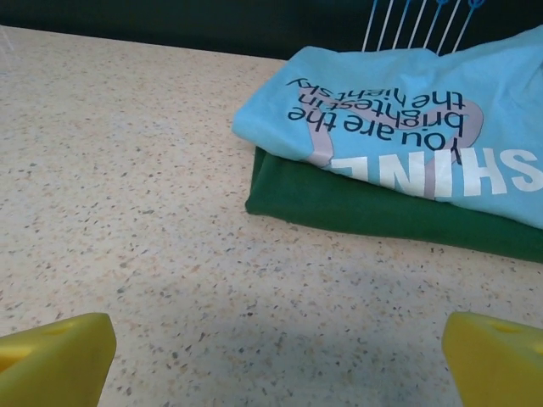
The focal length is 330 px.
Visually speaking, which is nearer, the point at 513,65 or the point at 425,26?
the point at 513,65

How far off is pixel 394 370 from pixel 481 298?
0.078m

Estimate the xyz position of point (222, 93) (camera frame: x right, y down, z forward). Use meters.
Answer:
(-0.053, -0.120, 0.352)

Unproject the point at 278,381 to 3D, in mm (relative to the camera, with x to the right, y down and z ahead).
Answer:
(3, 85, 160)

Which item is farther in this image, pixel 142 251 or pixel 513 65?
pixel 513 65

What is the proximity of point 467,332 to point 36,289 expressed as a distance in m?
0.208

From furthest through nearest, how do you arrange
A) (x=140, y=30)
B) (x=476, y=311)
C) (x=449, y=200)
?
(x=140, y=30) > (x=449, y=200) > (x=476, y=311)

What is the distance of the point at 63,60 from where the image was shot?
0.380 metres

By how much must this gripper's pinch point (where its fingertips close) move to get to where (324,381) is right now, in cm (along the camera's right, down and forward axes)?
(2.4, 5.1, 6.8)

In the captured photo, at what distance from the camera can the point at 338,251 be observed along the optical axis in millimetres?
218

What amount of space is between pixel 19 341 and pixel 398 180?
0.209 m

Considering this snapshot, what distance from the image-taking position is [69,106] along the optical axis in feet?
1.032

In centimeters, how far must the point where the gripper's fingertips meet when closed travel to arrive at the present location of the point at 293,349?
8.8

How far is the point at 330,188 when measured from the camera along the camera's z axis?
0.747 feet

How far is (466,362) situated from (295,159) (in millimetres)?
171

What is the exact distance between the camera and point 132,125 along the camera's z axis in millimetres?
299

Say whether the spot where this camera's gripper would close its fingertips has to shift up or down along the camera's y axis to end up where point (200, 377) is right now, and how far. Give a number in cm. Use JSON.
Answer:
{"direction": "down", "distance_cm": 4.8}

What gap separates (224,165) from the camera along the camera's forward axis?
0.884 ft

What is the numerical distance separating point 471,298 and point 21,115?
387 mm

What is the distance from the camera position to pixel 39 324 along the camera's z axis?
170 millimetres

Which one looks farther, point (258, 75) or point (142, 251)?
point (258, 75)

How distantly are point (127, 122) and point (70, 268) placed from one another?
15.8cm

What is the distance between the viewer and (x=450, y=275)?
0.211 meters

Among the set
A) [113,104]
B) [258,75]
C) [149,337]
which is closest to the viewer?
[149,337]

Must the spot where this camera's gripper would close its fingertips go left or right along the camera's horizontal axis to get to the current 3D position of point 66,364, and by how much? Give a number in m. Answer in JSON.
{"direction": "left", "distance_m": 0.048}

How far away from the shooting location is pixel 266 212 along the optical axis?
0.218 metres

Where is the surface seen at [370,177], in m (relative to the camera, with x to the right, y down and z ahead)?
(0.066, -0.020, 0.224)
